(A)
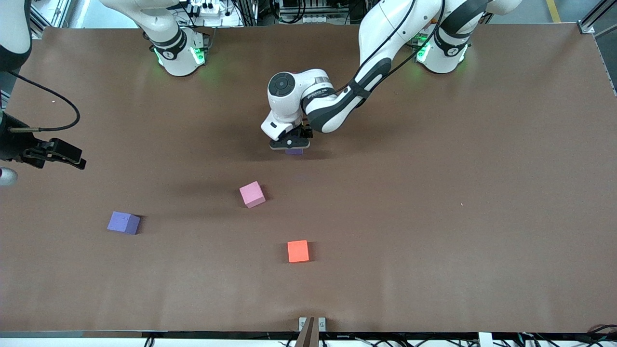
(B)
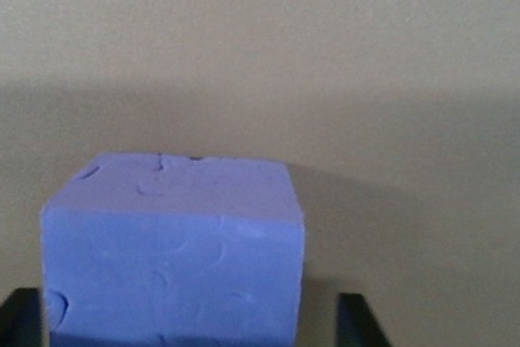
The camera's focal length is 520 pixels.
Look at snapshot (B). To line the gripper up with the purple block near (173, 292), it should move 1 millimetre to the left and 27 millimetres up.
